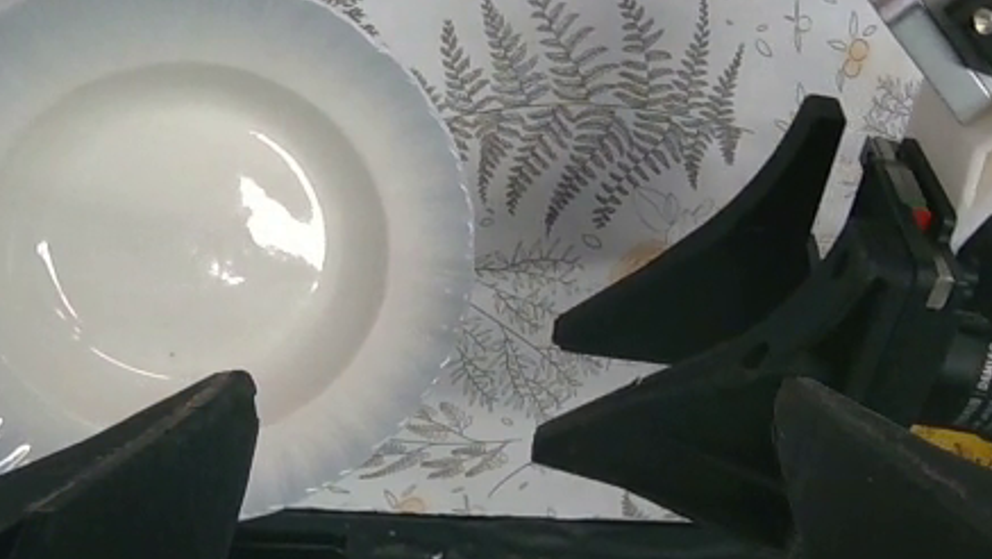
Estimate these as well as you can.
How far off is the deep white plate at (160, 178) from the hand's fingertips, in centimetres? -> approximately 20.1 centimeters
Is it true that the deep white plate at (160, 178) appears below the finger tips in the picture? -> no
